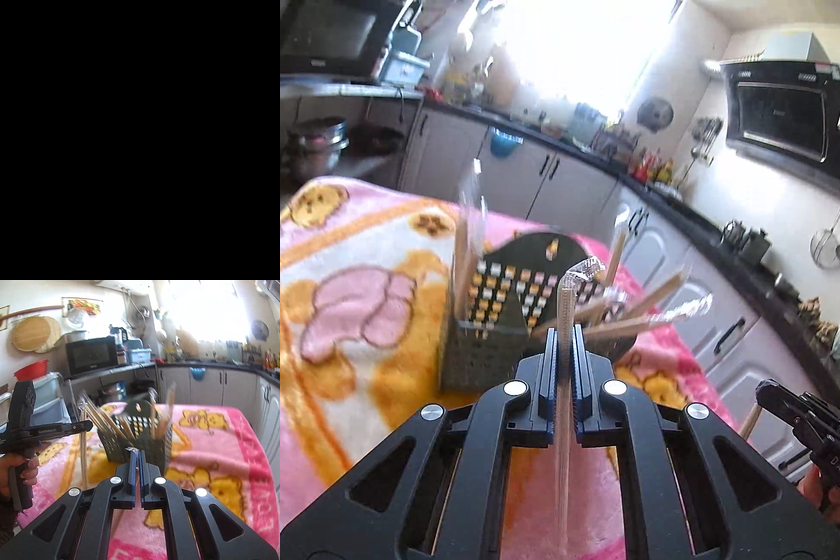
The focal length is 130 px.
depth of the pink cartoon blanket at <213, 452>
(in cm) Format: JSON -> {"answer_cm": 33.2}
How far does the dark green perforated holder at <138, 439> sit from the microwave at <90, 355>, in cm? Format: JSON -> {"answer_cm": 84.2}
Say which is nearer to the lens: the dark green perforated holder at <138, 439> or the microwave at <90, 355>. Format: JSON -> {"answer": "dark green perforated holder"}
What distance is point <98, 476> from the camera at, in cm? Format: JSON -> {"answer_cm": 31.8}
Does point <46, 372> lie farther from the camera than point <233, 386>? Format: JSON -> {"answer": false}
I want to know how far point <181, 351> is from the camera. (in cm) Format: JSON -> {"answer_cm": 163.4}
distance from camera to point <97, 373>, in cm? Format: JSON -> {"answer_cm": 94.2}
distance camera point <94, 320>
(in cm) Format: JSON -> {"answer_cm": 114.8}
